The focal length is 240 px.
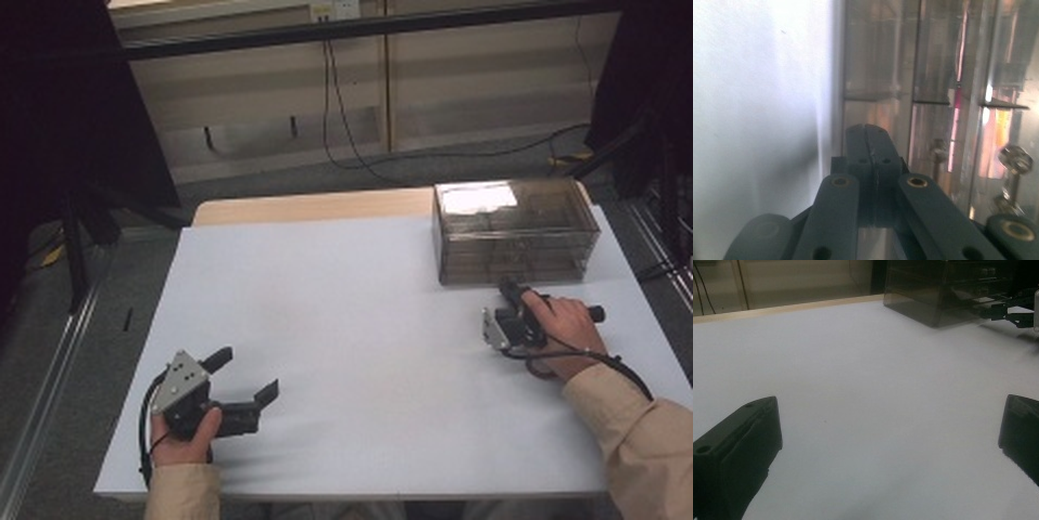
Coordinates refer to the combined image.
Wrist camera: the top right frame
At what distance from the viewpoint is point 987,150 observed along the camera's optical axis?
0.118 meters

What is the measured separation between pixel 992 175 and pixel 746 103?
0.370ft

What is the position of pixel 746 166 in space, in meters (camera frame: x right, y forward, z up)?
(-0.036, 0.068, -0.011)

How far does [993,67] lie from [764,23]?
99 mm

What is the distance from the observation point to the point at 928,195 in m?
0.064

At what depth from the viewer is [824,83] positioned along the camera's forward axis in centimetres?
10.9

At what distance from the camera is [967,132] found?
12.1 centimetres

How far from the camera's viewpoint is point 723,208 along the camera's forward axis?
0.061 m

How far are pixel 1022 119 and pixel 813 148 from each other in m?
0.095

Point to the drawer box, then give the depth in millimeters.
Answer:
(948, 81), 119 millimeters

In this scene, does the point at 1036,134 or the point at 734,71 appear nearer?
the point at 734,71

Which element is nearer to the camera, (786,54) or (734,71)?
(734,71)

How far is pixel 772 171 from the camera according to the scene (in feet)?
0.261

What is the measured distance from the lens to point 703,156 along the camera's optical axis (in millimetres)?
54

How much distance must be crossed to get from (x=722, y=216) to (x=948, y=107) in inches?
4.18

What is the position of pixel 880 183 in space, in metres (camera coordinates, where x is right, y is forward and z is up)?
(0.005, 0.078, -0.017)

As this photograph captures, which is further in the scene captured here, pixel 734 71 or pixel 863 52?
pixel 863 52

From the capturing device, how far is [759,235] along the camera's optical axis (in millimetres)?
47
